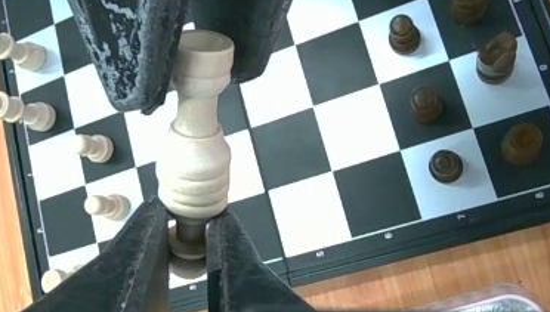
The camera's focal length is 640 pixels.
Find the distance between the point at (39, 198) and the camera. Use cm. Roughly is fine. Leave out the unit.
38
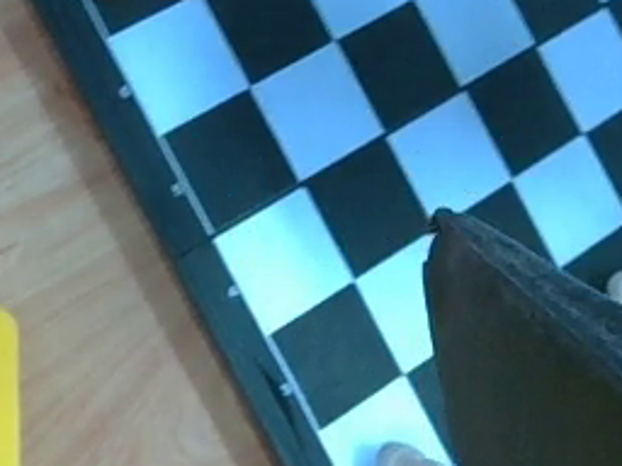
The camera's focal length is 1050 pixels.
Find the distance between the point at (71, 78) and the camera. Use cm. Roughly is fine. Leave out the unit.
32
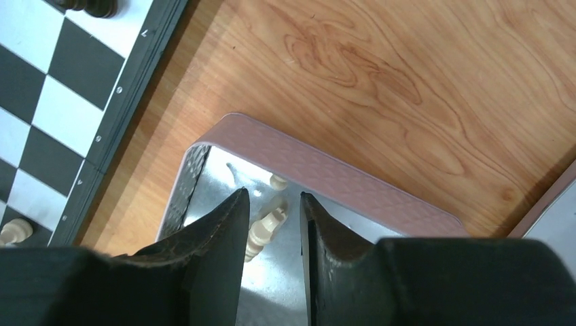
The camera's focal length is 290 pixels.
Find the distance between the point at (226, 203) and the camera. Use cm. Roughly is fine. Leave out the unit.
12
